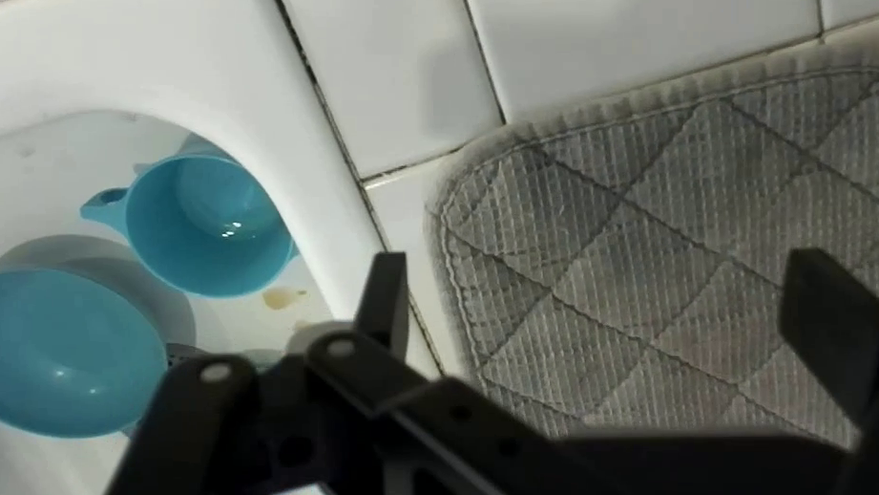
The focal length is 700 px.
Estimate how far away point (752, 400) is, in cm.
29.1
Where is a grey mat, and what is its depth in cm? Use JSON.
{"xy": [674, 223], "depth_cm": 25.1}
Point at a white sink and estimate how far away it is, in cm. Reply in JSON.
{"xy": [138, 41], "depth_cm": 22.5}
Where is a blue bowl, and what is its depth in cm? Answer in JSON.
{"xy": [49, 352], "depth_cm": 48.7}
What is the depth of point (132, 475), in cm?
8.7
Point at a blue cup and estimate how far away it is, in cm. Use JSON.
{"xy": [212, 223], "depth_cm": 44.9}
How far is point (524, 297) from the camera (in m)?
0.26
